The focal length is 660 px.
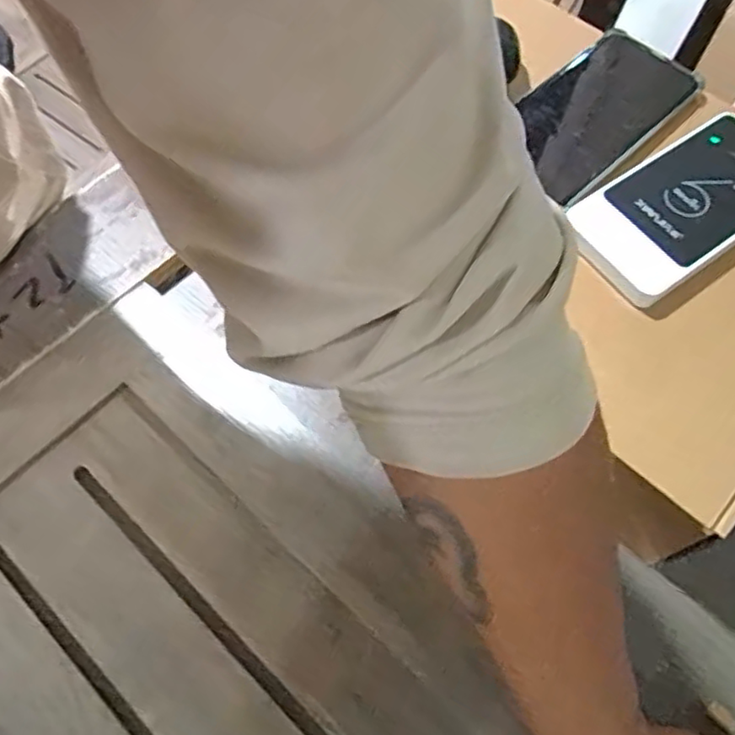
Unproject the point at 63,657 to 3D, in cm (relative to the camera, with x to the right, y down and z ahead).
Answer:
(-15.9, 15.1, 36.2)

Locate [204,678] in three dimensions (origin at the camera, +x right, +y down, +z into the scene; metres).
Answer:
(-0.084, 0.160, 0.354)

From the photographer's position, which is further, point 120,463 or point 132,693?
point 120,463

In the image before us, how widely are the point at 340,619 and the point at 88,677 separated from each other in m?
0.132

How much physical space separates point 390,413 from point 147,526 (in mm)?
236

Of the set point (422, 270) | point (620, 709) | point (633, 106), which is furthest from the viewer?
point (633, 106)

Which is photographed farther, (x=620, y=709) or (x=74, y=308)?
(x=74, y=308)

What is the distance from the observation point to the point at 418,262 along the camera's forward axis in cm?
15.2

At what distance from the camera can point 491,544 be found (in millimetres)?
222

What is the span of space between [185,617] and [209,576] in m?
0.023

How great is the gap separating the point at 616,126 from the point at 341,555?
33.4cm

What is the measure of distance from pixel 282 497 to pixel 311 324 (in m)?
0.243

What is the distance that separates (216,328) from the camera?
448 mm

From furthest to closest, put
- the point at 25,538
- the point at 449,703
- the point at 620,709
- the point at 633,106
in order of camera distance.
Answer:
the point at 633,106 > the point at 25,538 > the point at 449,703 > the point at 620,709

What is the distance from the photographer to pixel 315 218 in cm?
13.9

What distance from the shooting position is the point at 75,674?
1.176 ft

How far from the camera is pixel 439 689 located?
34.6cm

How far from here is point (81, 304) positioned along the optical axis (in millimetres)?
438

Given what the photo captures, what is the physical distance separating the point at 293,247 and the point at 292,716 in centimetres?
28.8

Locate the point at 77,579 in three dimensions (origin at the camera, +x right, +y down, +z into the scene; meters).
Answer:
(-0.160, 0.117, 0.379)

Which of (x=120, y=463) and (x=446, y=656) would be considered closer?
(x=446, y=656)

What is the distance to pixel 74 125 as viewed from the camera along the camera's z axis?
62.0 centimetres

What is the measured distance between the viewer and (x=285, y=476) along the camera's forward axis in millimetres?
392
